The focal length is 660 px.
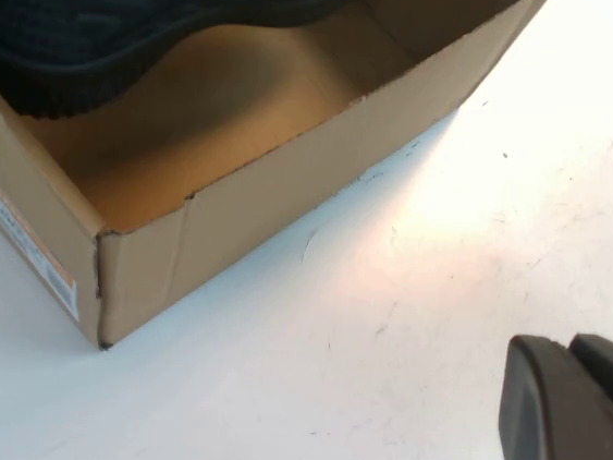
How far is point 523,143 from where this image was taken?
1.624 ft

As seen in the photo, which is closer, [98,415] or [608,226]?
[98,415]

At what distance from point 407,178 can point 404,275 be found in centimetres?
7.4

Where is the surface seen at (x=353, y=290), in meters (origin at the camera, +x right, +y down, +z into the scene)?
(0.028, 0.037, 0.398)

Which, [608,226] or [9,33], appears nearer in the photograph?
[9,33]

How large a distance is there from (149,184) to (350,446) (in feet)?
0.62

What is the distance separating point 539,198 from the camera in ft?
1.55

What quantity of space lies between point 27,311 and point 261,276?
0.414 feet

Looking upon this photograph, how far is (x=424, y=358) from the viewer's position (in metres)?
0.39

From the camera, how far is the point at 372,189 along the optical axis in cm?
43.9

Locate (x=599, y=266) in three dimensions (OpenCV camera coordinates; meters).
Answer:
(0.202, 0.025, 0.457)

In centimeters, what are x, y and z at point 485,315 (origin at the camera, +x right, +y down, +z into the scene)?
(11.2, 5.4, 41.4)

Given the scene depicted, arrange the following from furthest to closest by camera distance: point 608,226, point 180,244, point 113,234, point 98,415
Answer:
point 608,226 > point 98,415 > point 180,244 > point 113,234

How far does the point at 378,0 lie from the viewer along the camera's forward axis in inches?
19.67

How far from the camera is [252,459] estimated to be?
0.34 metres

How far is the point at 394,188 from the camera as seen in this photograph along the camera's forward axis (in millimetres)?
444

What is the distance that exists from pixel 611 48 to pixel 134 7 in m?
0.43

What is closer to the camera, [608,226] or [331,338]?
[331,338]

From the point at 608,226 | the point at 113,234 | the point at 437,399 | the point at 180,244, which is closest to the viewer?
the point at 113,234

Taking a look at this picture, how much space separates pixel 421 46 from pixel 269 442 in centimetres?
30.6

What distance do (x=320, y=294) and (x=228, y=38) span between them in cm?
19.6

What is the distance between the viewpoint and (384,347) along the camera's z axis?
386 millimetres

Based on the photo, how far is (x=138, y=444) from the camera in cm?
32.6
